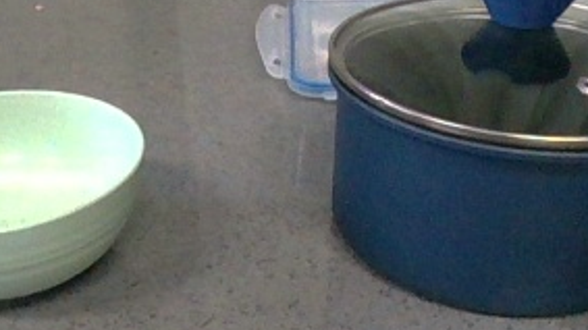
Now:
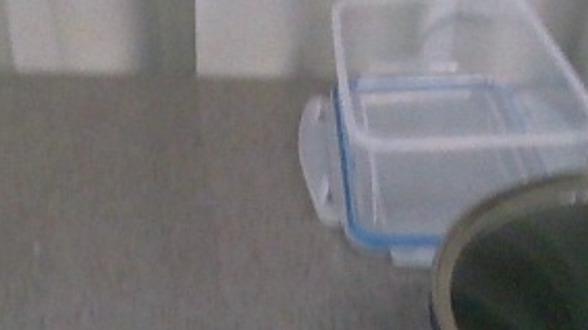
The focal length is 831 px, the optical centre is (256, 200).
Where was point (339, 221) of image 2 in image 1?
[284, 77]
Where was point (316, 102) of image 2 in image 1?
[274, 7]
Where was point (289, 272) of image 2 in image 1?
[241, 110]
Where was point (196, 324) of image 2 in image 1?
[161, 137]
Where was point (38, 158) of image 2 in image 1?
[37, 43]
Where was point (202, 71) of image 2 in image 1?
out of view
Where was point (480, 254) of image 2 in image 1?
[370, 28]
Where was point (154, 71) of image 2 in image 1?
out of view
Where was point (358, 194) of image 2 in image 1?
[298, 49]
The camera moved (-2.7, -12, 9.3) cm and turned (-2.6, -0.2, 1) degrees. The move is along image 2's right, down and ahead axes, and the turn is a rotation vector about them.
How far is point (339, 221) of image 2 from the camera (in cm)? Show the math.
Same point in image 1: (284, 77)
Lens distortion: small
With the camera's turn undone = (284, 77) rotated by (2.6, 0.2, -1) degrees = (285, 38)
Parallax in y = 38 - 221 = -183 px
Pixels from centre = 38 - 200 = -162 px
Depth = (focal length * move down - pixels from centre * move ahead) / parallax = (831 * (-12) - (-162) * 9.3) / (-183) = (-9972 - (-1506.6)) / (-183) = -8465.4 / (-183) = 46.3 cm
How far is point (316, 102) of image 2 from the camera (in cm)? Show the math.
Same point in image 1: (274, 7)
Lens distortion: small
With the camera's turn undone = (274, 7) rotated by (2.6, 0.2, -1) degrees = (273, -34)
Parallax in y = -34 - 102 = -136 px
Pixels from centre = -34 - 200 = -234 px
Depth = (focal length * move down - pixels from centre * move ahead) / parallax = (831 * (-12) - (-234) * 9.3) / (-136) = (-9972 - (-2176.2)) / (-136) = -7795.8 / (-136) = 57.3 cm
